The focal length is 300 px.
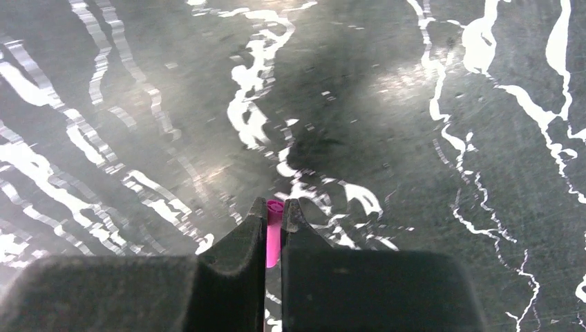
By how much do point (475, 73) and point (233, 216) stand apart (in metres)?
0.149

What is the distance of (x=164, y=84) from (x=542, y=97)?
0.171 m

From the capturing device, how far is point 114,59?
0.146 m

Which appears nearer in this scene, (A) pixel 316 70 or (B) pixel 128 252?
(A) pixel 316 70

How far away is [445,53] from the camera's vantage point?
0.122m

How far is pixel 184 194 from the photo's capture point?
0.186 metres

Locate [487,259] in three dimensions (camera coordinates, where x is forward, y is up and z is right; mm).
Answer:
(176, -53, 115)

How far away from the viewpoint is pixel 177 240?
0.210 metres

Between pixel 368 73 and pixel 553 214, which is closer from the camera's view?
pixel 368 73

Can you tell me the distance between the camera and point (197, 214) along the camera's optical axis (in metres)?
0.193

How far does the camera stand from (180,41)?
0.446 ft

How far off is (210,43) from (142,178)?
97mm

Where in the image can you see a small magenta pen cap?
(274,232)

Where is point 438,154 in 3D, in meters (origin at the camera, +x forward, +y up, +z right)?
(0.146, 0.007, 0.071)

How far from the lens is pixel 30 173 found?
19.7cm

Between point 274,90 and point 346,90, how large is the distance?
0.033m

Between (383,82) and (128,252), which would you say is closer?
(383,82)

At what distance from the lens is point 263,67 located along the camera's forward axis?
13.7 centimetres
